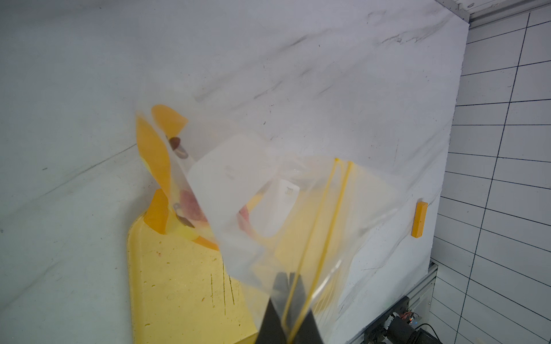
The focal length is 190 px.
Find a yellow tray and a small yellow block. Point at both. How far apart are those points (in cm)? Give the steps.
Yellow tray: pixel (188, 306), depth ≈ 23.6 cm
Small yellow block: pixel (422, 204), depth ≈ 51.4 cm
Offset across the image ≈ 48.8 cm
Depth offset = 51.4 − 23.6 = 27.8 cm
Distance = √(offset across the image² + depth offset²) = √(48.8² + 27.8²) = 56.2 cm
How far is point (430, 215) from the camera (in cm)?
59.0
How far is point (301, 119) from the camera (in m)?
0.276
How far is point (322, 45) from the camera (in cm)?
27.3
